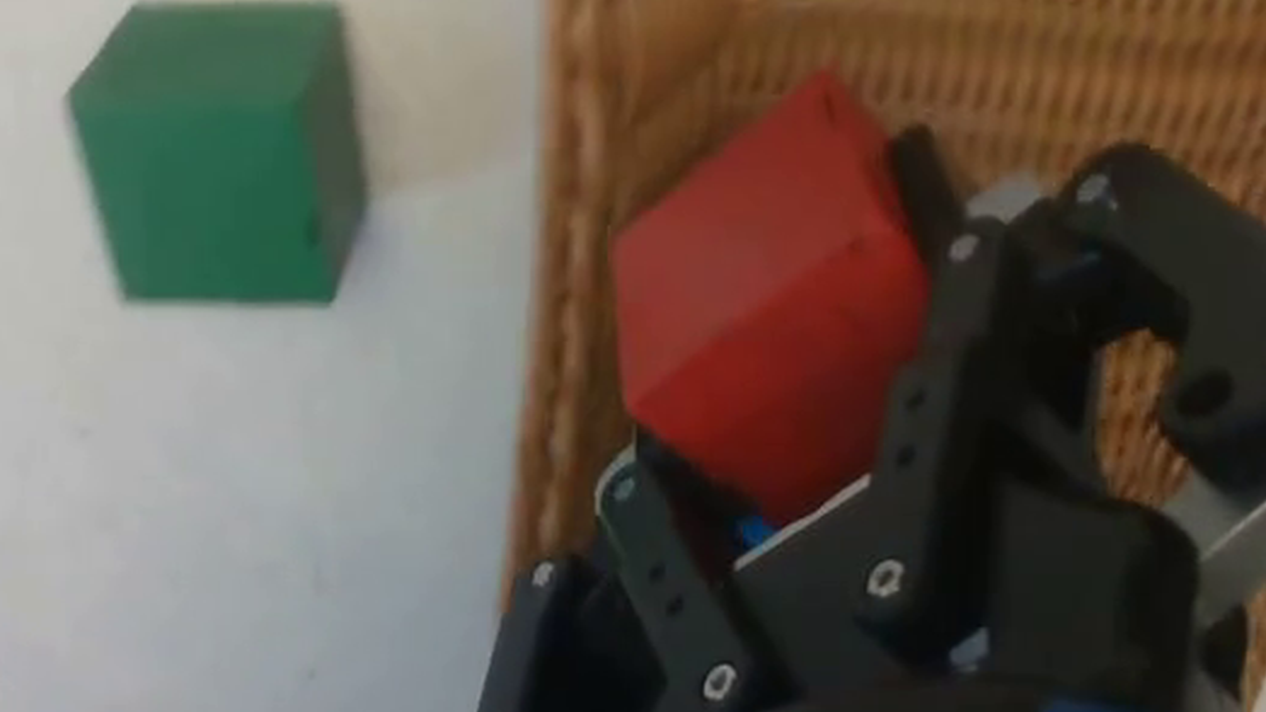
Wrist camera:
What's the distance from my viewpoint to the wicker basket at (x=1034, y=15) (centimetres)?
32.0 centimetres
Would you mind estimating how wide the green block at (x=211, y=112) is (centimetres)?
6.4 centimetres
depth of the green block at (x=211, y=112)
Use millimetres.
304 millimetres
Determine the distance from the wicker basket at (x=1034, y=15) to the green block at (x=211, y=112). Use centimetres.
17.6 centimetres
